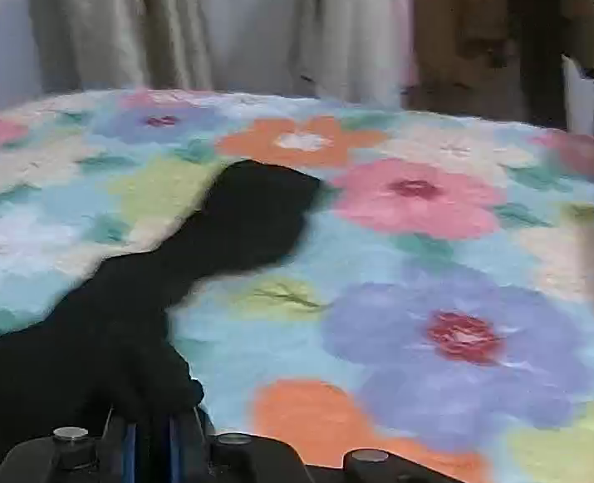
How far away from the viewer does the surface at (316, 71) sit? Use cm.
Roughly 115.9 cm.
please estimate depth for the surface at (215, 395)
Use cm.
Roughly 30.4 cm.
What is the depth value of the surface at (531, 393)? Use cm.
Roughly 30.3 cm.
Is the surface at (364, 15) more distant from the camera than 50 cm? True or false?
True.
